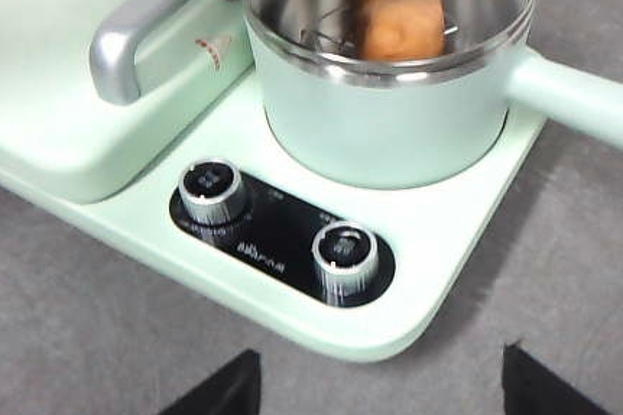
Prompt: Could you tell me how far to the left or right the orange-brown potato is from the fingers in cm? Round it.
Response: 1 cm right

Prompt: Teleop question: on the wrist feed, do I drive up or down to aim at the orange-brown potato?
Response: Up

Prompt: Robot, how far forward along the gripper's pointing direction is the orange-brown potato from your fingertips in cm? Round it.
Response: About 25 cm

